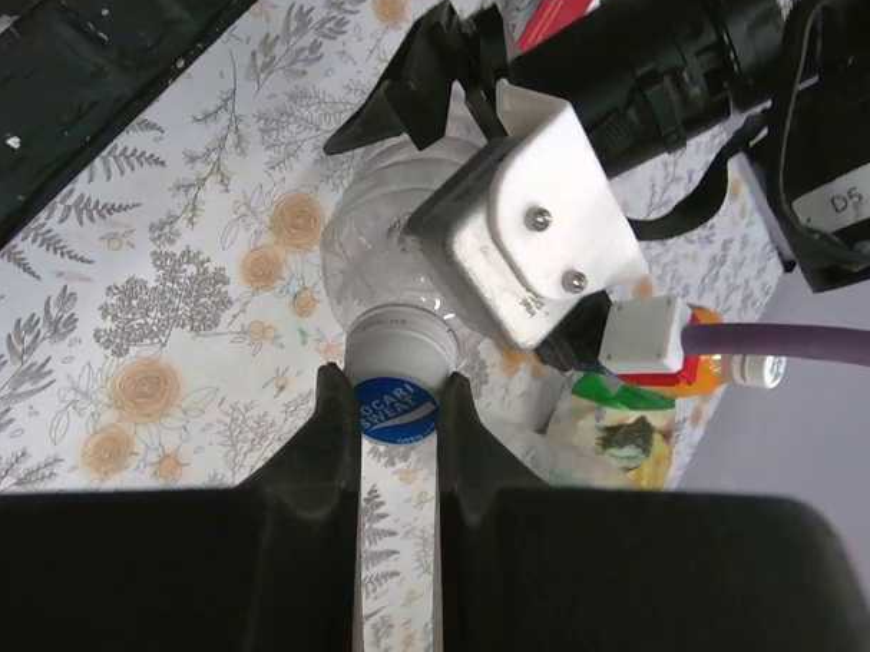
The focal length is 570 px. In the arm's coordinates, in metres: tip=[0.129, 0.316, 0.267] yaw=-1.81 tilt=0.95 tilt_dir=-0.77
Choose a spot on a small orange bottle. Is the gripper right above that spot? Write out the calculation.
Small orange bottle: pixel (753, 371)
Going straight down, the gripper lands at: (179, 313)
Offset right in the image ≈ 0.275 m
Offset up in the image ≈ -0.032 m
Image right, in the arm's axes = (cos(yaw), sin(yaw)) = (cos(-1.81), sin(-1.81)) = (-0.237, -0.972)
Image up, in the arm's axes = (-sin(yaw), cos(yaw)) = (0.972, -0.237)
Move = offset right × image right + offset up × image up = 0.275 × (-0.237, -0.972) + (-0.032) × (0.972, -0.237) = (-0.096, -0.260) m
Goal = tip + move = (0.129, 0.316) + (-0.096, -0.260) = (0.033, 0.056) m
Distance to move = √((-0.096)² + (-0.260)²) = 0.277 m
Lined up (within 0.02 m)? 0.277 ≥ 0.02, so no
